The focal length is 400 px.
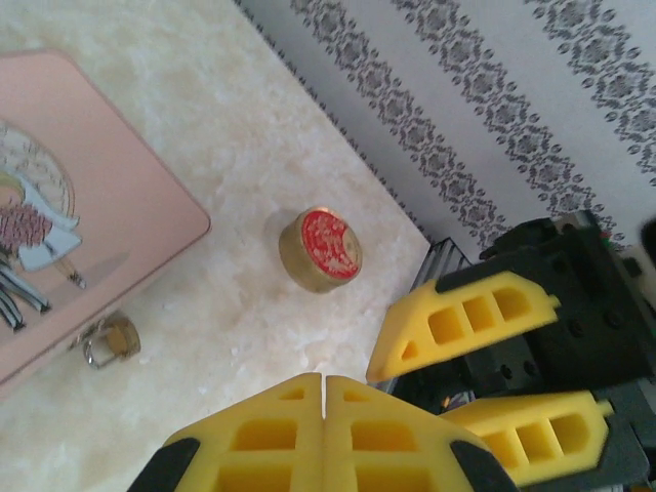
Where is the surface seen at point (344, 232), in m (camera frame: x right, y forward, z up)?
(0.029, 0.501, 0.021)

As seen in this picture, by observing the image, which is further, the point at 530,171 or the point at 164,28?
the point at 530,171

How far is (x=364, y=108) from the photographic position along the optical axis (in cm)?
71.6

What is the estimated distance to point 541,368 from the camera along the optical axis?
0.164m

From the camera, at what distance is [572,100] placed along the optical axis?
576 millimetres

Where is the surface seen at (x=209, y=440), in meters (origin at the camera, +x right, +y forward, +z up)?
(-0.018, 0.063, -0.030)

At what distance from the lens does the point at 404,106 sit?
686 millimetres

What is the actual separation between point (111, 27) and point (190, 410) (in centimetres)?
42.6

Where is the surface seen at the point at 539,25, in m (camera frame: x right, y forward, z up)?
(0.302, 0.550, 0.310)

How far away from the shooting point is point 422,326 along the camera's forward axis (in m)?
0.130

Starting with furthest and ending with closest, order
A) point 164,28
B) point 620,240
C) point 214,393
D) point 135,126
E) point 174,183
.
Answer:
point 620,240 → point 164,28 → point 135,126 → point 214,393 → point 174,183

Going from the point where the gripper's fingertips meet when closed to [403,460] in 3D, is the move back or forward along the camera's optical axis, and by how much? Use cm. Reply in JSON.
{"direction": "back", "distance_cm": 3.5}

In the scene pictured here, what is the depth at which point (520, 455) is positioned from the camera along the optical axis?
12.1cm

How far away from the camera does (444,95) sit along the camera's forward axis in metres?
0.649

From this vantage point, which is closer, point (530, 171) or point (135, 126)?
point (135, 126)

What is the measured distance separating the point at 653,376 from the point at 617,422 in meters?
0.019

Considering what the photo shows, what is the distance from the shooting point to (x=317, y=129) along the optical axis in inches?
25.16

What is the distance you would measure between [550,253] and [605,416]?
0.054m

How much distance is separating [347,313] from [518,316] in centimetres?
37.5

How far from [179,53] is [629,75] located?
1.949 feet

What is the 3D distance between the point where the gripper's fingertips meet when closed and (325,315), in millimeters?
382

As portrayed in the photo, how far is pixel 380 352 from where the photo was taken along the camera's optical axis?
0.137 m

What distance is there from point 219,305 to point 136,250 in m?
0.136

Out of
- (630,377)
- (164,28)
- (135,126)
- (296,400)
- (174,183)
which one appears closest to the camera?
(296,400)

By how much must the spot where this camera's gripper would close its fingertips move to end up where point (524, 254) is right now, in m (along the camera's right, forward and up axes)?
(0.068, 0.043, 0.032)

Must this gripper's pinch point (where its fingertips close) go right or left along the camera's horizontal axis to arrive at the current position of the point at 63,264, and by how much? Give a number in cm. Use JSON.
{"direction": "left", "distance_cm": 15.3}

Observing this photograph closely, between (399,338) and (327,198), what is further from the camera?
(327,198)
